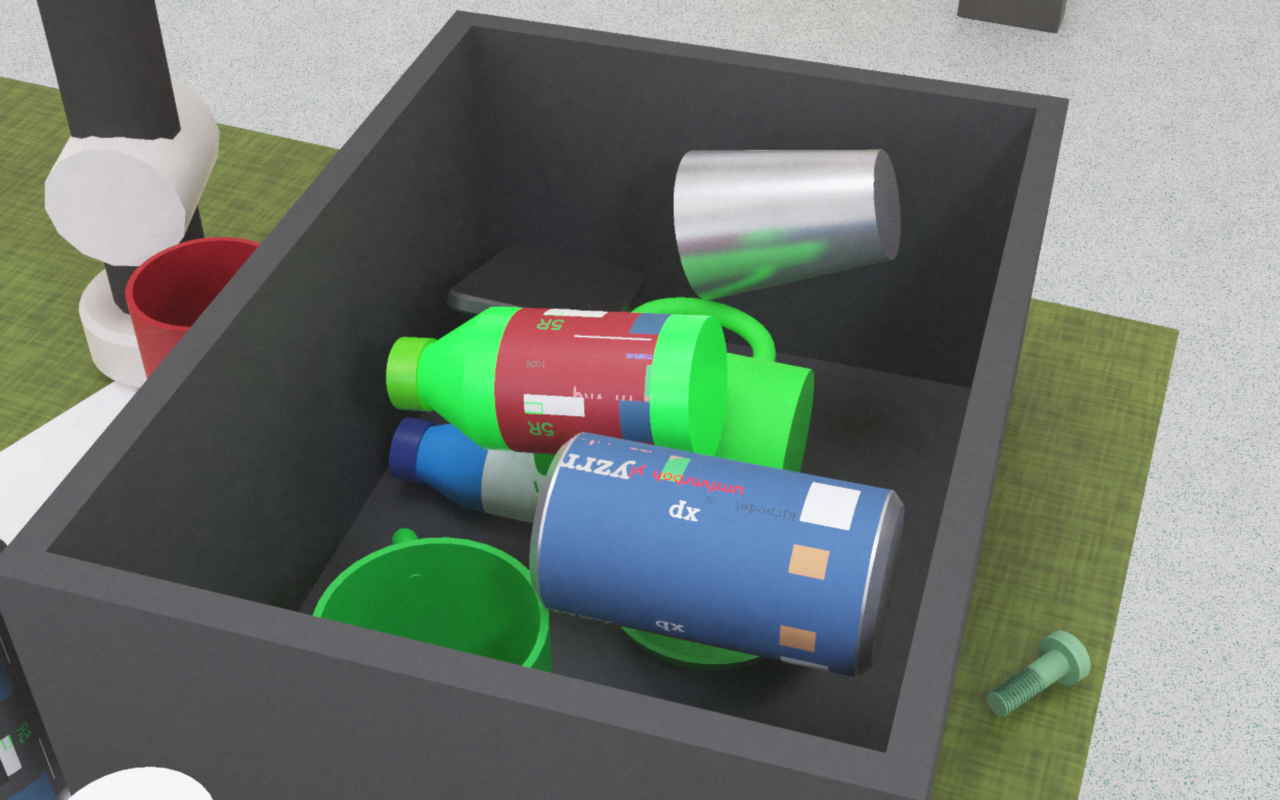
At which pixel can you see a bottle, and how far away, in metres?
(569, 378), 0.620 metres

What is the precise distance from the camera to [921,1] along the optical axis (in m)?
2.54

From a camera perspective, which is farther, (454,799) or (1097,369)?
(1097,369)

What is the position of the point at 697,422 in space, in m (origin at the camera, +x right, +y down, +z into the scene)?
(0.022, 0.009, 0.620)

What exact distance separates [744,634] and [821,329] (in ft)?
1.06

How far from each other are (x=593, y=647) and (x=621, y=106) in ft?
0.88

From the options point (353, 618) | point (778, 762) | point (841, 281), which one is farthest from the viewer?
point (841, 281)

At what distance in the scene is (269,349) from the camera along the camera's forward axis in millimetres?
651

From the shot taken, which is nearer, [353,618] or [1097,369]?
[353,618]

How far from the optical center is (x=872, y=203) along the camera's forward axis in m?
0.69

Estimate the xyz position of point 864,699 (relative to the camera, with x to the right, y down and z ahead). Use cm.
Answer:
(9.5, 12.7, 68.9)

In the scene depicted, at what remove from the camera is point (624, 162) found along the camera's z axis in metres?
0.82

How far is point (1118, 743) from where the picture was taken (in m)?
1.45

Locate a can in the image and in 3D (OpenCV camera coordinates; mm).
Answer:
(717,552), at (26, 51, 546)

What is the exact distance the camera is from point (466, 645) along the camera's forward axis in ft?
2.15

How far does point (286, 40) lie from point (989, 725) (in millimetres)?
2009

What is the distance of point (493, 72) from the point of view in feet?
2.65

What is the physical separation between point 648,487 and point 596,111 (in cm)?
30.2

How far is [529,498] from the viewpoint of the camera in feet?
2.44
